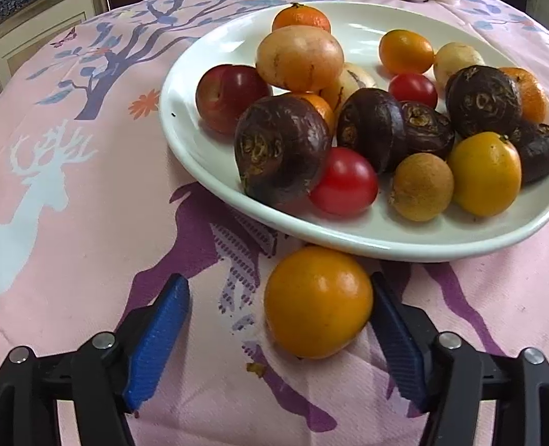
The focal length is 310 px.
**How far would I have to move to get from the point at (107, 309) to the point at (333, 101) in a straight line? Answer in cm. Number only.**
14.9

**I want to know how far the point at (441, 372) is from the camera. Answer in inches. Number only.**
2.6

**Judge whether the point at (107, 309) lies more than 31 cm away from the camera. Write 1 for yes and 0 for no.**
0

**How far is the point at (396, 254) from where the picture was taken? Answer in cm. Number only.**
9.3

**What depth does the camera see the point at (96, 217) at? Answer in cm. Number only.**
15.5

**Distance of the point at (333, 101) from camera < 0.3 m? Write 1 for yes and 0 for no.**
1

